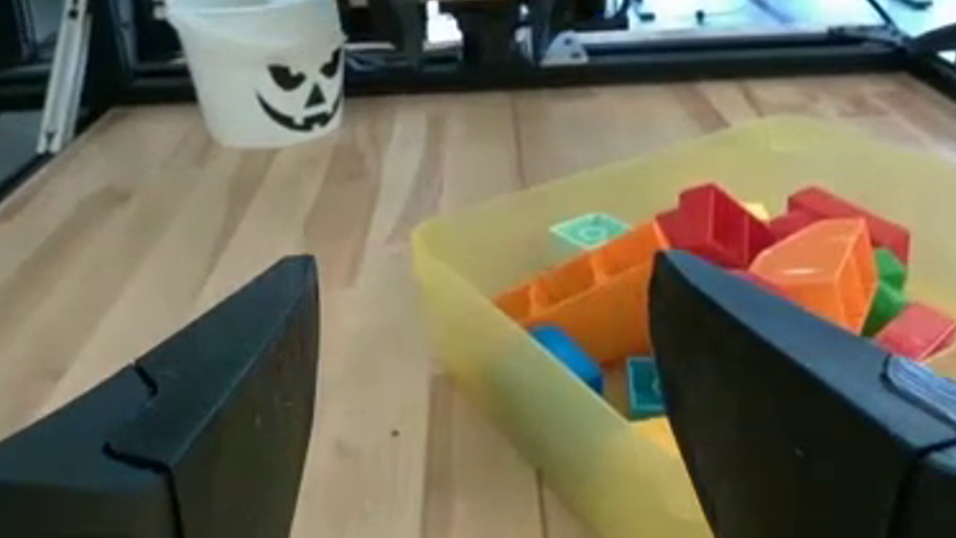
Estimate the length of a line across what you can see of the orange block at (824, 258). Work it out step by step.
Physical size ≈ 4.1 cm
Edge pixels: (785, 239), (876, 285)
Size in the image = √((876 - 785)² + (285 - 239)²) = 102 px
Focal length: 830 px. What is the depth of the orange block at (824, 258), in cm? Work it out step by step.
Depth = focal length · physical size / size in the image = 830 · 4.1 / 102 = 33.4 cm
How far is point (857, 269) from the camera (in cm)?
33.6
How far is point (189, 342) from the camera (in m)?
0.078
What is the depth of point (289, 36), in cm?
61.9
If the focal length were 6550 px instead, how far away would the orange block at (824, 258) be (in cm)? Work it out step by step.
Depth = focal length · physical size / size in the image = 6550 · 4.1 / 102 = 263.3 cm
